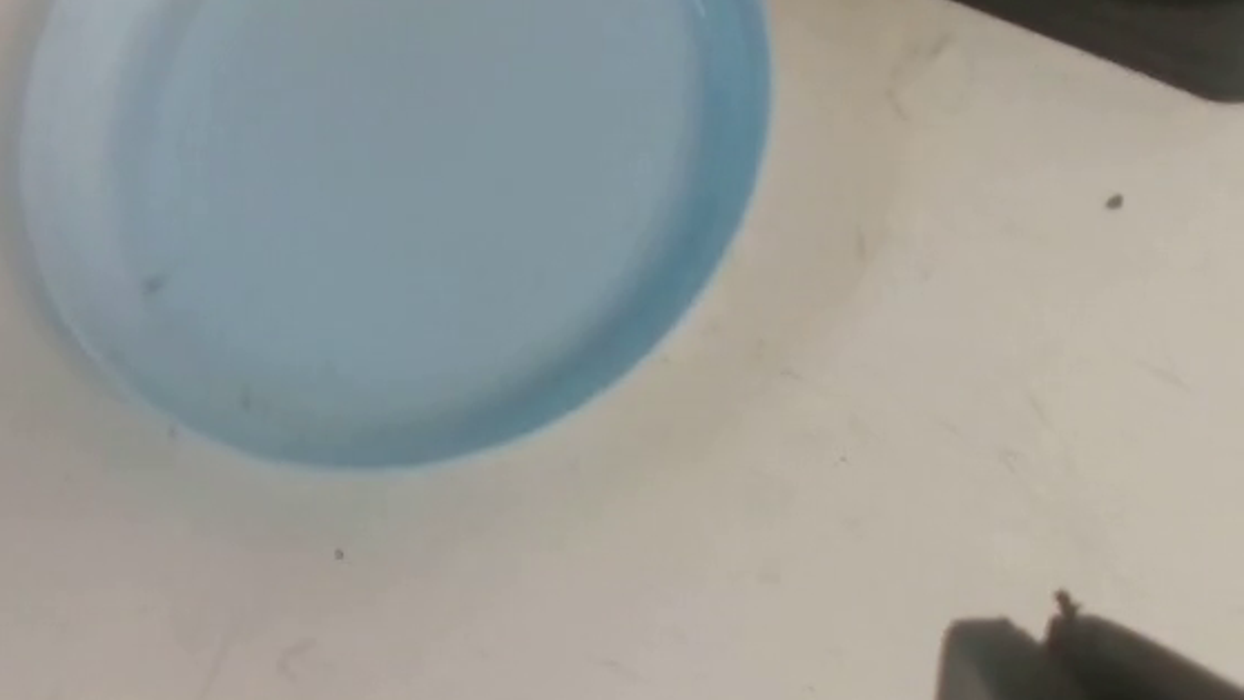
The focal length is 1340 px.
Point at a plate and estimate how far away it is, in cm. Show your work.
Location: (386, 166)
Edges: (14, 189), (754, 189)
Size in the image = 754 − 14 = 740 px
Real size ≈ 19.5 cm
Distance = focal length × real size ÷ size in the image = 1340 × 19.5 ÷ 740 = 35.3 cm
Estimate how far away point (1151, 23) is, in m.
0.318
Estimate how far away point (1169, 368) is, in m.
0.319
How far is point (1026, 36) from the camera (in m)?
0.343
